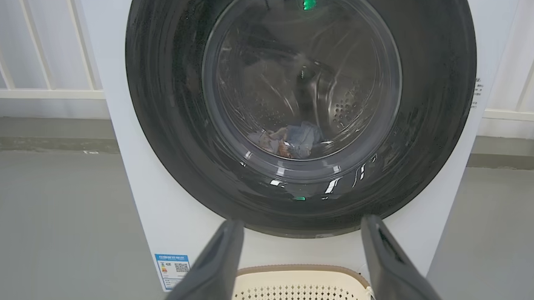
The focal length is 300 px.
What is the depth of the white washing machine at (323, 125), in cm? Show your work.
True size: about 57.7 cm
Edge pixels: (114, 125), (477, 125)
Size in pixels = 477 - 114 = 363 px
Distance from the camera = focal length * true size / size in pixels = 300 * 57.7 / 363 = 47.7 cm
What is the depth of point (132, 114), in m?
0.448
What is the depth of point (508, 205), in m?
1.055
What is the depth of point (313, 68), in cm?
44.2
